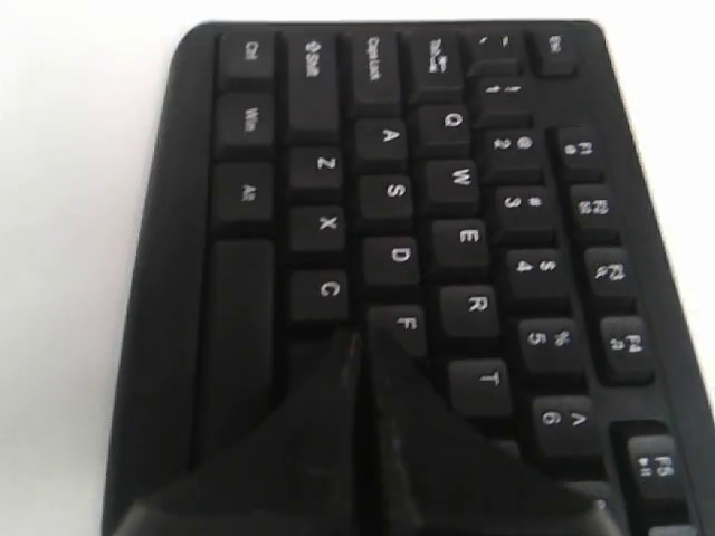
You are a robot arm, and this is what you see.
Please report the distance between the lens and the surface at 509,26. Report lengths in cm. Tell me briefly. Measured from the camera, the surface at 509,26 is 17.8 cm away.
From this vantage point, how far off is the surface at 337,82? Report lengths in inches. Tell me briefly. From the lens, the surface at 337,82 is about 6.5 in away.
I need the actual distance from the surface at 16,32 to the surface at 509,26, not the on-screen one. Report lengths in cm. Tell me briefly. The straight-line distance between the surface at 16,32 and the surface at 509,26 is 15.9 cm.
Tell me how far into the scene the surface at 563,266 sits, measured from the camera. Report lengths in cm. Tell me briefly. From the lens, the surface at 563,266 is about 14.5 cm away.
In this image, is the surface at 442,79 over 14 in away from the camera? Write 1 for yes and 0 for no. 0
